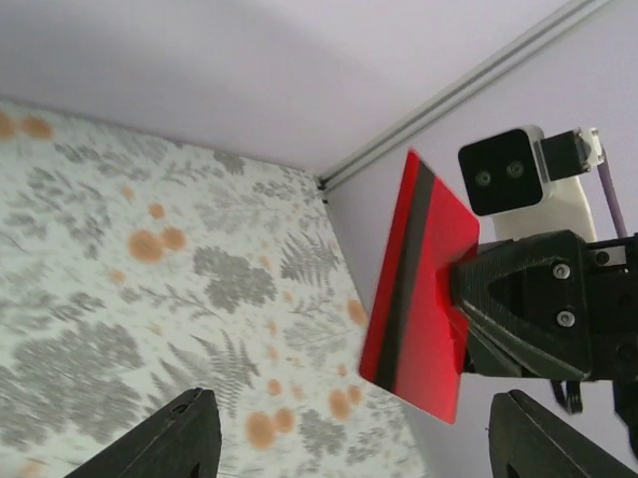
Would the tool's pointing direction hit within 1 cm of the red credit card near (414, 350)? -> No.
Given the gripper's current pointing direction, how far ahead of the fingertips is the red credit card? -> 5.0 cm.
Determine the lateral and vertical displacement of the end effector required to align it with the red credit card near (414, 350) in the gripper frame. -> Right: 1.9 cm, down: 2.2 cm.
